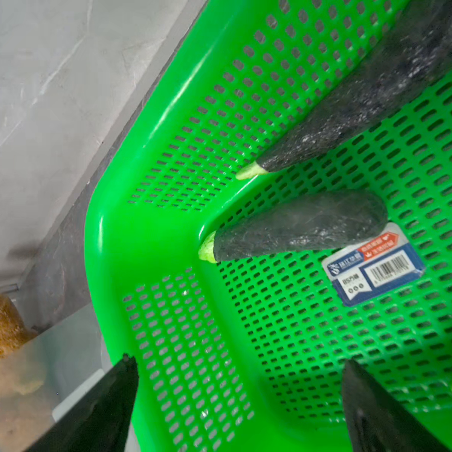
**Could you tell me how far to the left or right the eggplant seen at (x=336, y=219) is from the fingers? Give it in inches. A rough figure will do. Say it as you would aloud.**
Right two inches.

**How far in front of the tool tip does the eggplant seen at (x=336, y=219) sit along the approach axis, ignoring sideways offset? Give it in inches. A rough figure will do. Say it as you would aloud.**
Three inches.

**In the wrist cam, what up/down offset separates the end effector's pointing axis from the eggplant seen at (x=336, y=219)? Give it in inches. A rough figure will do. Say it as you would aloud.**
Up one inch.

